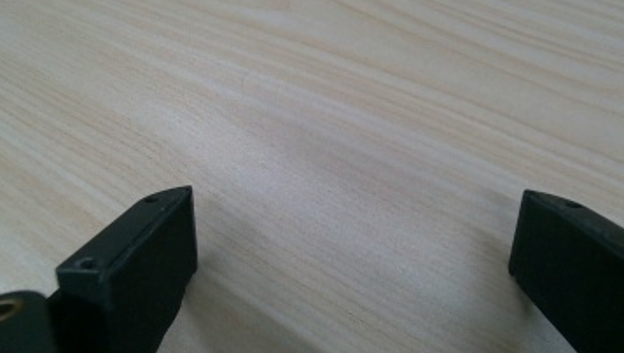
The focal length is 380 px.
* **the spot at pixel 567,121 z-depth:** 123 mm.
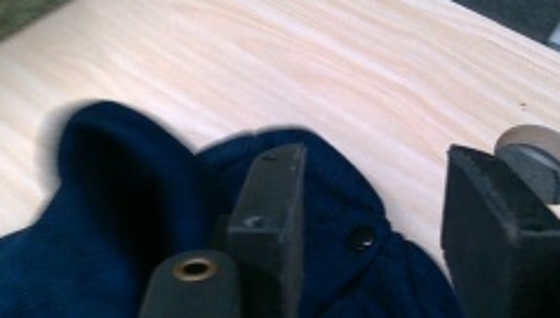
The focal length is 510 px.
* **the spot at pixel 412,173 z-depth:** 257 mm.
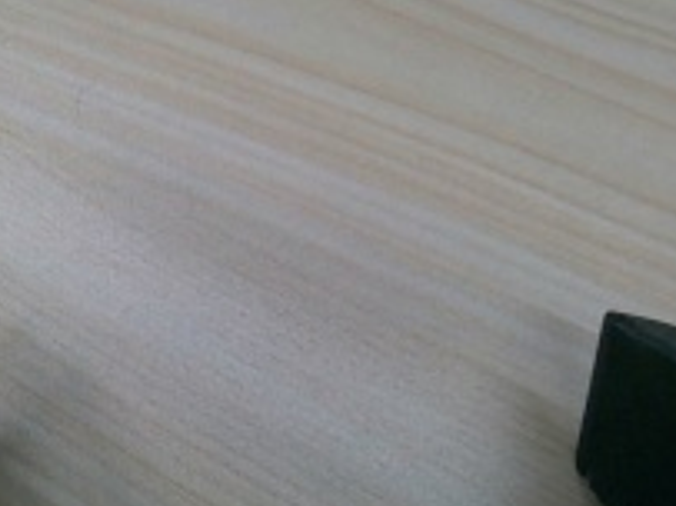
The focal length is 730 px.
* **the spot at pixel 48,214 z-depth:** 115 mm.
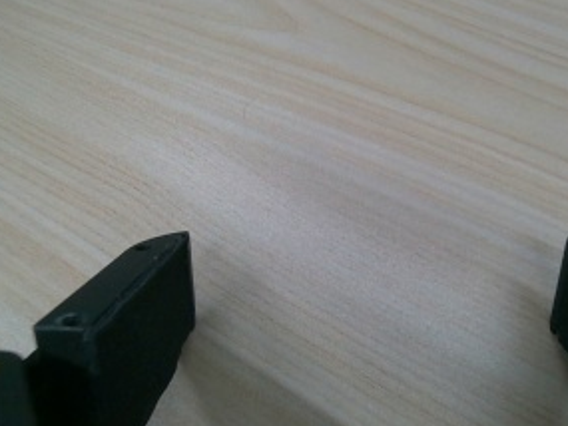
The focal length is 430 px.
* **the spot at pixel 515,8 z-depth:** 149 mm.
